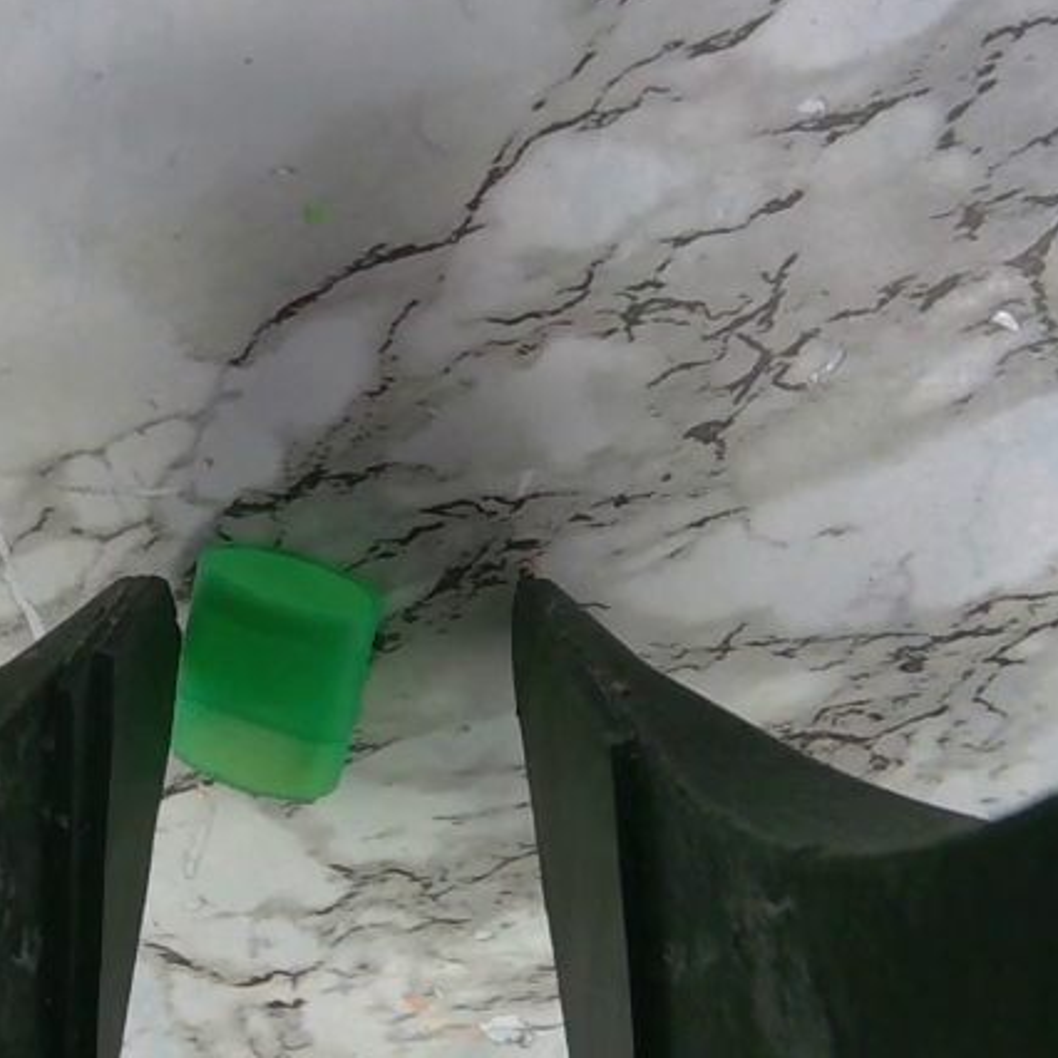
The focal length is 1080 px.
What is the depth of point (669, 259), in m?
0.132
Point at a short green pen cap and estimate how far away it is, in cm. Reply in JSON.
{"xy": [276, 671], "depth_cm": 14.3}
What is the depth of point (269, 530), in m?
0.153
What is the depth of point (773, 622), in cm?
14.7
